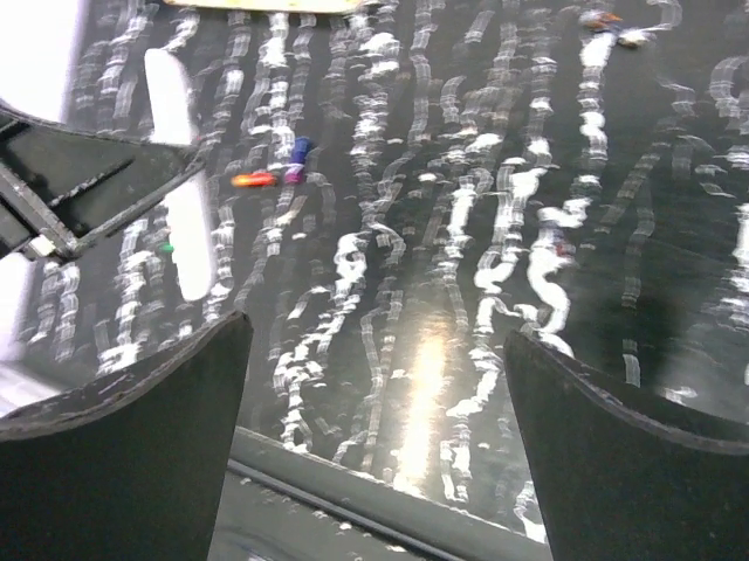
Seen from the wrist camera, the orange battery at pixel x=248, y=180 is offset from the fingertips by 13 cm left.
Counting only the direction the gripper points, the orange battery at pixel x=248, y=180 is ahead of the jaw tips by 31 cm.
